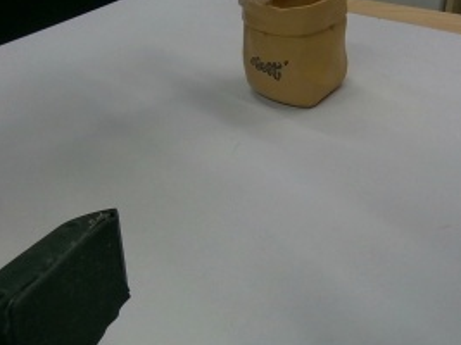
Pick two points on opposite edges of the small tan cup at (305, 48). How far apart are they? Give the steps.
Actual size ≈ 7.6 cm
Edges: (244, 48), (344, 48)
Size in pixels = 344 − 244 = 100 px
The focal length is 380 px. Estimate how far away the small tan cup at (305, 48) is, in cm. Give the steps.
Distance = focal length × actual size / size in pixels = 380 × 7.6 / 100 = 28.9 cm
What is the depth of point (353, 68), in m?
0.33
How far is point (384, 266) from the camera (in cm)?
18.5
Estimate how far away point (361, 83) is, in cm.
31.1
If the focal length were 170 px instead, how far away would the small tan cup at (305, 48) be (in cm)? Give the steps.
Distance = focal length × actual size / size in pixels = 170 × 7.6 / 100 = 12.9 cm
